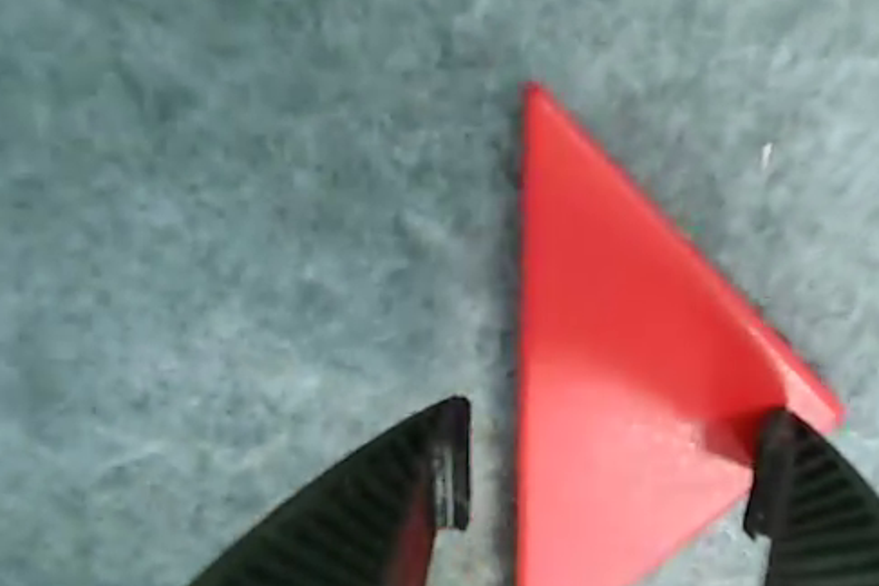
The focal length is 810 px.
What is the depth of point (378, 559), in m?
0.090
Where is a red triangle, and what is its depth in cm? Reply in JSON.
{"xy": [650, 368], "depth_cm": 11.6}
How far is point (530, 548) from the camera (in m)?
0.128
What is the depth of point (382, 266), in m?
0.121
